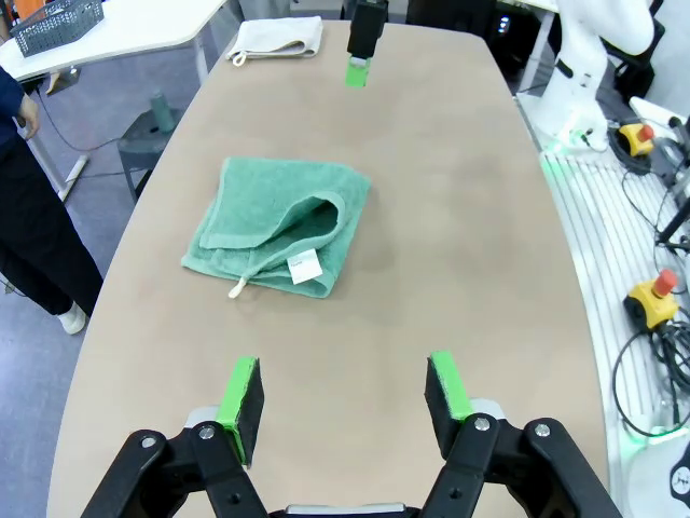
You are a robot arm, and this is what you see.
the small white label at (305, 269) width across - 0.032 m.
est. distance the dark grey basket at (60, 22) to the green towel at (264, 207) - 1.091 m.
distant one of the cream-white towel at (284, 37), the small white label at (305, 269) - The cream-white towel.
depth reading for the green towel at (264, 207) - 0.490 m.
the dark grey basket depth (from camera) - 0.810 m.
